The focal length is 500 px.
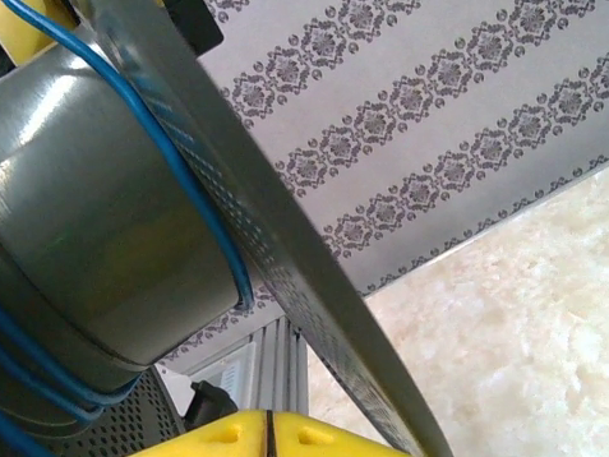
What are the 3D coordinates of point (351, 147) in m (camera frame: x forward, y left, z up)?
(0.760, -0.069, 0.120)

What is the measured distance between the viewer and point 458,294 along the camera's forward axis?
666 mm

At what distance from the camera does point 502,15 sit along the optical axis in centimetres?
68.4

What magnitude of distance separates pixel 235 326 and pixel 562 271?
0.536 metres

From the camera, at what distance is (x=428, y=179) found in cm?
78.6

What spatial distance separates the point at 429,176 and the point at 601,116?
25.1cm

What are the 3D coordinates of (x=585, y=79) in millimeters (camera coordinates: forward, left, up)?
(725, -388, 206)

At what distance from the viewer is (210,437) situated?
76 mm

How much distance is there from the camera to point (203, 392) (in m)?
0.559

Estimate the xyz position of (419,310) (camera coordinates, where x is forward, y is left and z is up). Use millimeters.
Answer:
(686, -154, -111)

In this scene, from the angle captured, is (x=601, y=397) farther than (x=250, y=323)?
No

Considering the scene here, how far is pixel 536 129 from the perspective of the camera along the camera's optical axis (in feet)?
2.477

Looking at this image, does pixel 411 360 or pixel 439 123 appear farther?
pixel 439 123

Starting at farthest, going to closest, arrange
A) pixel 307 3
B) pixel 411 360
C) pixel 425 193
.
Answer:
pixel 425 193 > pixel 307 3 > pixel 411 360

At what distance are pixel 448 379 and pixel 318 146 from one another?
0.376 m

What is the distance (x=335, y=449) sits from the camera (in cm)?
7.3

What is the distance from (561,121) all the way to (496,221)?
17.1 cm

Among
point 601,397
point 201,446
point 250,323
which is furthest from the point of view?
point 250,323

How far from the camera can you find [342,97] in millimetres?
726

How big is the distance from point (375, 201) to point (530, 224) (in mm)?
222

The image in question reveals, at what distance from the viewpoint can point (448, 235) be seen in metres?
0.830

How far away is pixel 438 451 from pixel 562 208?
2.271 feet

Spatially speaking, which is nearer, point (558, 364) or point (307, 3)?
point (558, 364)
